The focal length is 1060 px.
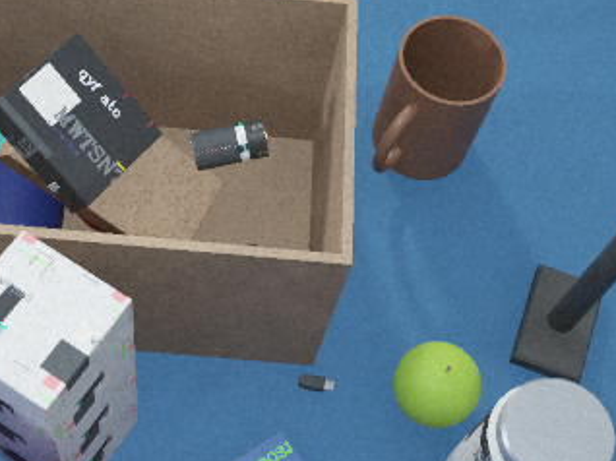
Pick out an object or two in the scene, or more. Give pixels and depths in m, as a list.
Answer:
- mug (425,119): 0.801 m
- battery (229,144): 0.720 m

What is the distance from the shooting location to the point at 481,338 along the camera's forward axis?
81.3 centimetres

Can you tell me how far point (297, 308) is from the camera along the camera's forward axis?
69.4 centimetres

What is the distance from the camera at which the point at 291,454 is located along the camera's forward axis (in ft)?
2.427

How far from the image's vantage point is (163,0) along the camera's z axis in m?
0.727

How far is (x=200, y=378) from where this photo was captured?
76.7 cm

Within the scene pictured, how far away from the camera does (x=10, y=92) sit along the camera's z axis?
641 mm

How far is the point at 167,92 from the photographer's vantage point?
2.684 ft

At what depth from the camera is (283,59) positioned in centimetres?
78.0

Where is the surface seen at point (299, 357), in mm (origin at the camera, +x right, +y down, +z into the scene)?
(-6, 92, 770)
